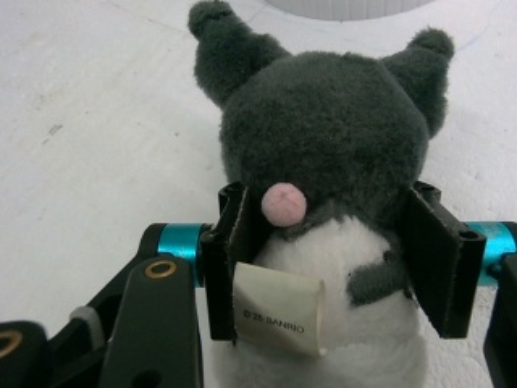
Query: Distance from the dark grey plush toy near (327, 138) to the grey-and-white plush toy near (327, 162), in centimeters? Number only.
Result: 0.5
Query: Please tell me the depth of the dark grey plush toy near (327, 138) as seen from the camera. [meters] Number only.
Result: 0.071
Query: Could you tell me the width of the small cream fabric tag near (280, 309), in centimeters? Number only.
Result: 1.9
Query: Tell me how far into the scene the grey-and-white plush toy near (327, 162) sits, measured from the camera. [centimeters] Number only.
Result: 7.2
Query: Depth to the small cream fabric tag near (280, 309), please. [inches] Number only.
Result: 2.7
